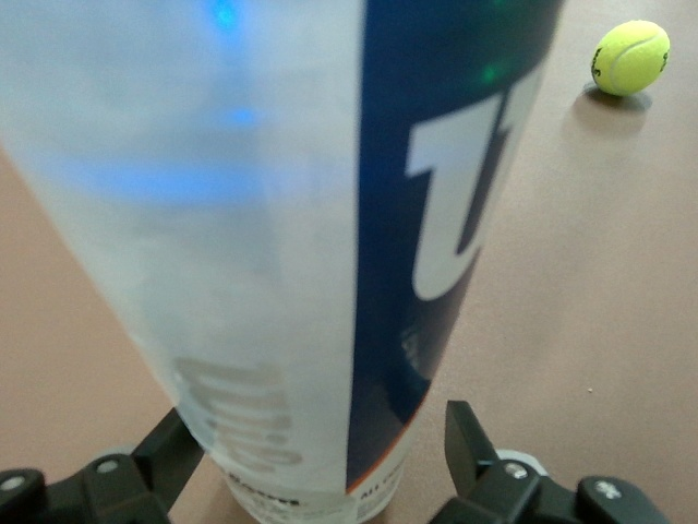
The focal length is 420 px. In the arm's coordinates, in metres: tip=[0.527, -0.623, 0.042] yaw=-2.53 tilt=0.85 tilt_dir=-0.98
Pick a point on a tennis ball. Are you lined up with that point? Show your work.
Tennis ball: at (630, 57)
Going straight down, the gripper lands at: (328, 464)
Error right in the picture ≈ 0.280 m
Error up in the picture ≈ 0.352 m
Picture right, in the arm's axes = (cos(yaw), sin(yaw)) = (cos(-2.53), sin(-2.53)) = (-0.819, -0.574)
Picture up, in the arm's axes = (-sin(yaw), cos(yaw)) = (0.574, -0.819)
Move = error right * picture right + error up * picture up = 0.280 * (-0.819, -0.574) + 0.352 * (0.574, -0.819) = (-0.027, -0.449) m
Goal = tip + move = (0.527, -0.623) + (-0.027, -0.449) = (0.500, -1.072) m
Distance to move = sqrt((-0.027)^2 + (-0.449)^2) = 0.450 m
Lined up (within 0.02 m)? 0.450 >= 0.02, so no
